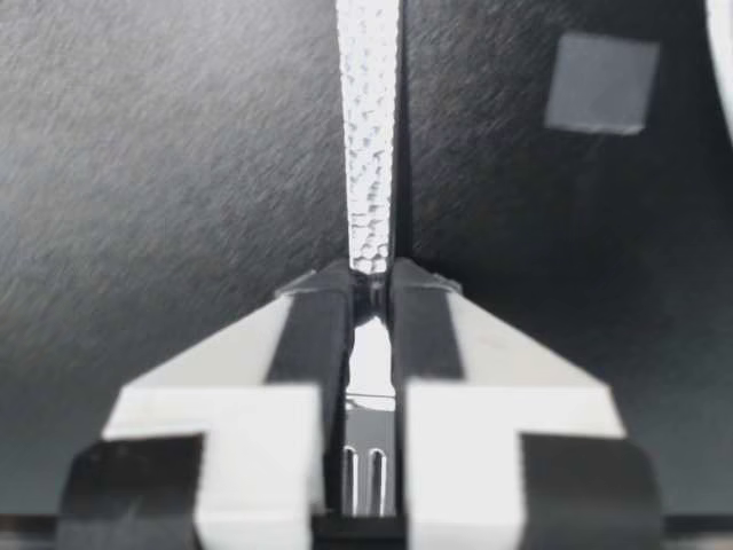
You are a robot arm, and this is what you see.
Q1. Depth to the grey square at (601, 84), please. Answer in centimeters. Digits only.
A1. 12.8

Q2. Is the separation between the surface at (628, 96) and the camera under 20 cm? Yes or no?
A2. yes

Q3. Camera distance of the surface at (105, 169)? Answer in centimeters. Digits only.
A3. 14.4

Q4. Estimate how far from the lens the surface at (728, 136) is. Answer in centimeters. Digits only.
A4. 12.8

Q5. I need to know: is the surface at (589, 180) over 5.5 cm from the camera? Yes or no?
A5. yes

